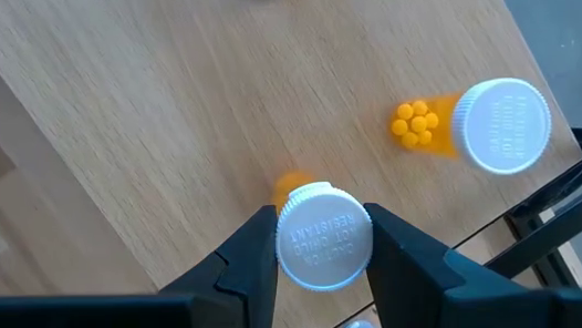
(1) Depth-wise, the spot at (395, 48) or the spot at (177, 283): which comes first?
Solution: spot at (177, 283)
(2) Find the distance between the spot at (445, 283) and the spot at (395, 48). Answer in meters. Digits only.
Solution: 0.11
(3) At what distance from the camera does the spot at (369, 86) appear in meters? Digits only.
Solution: 0.15
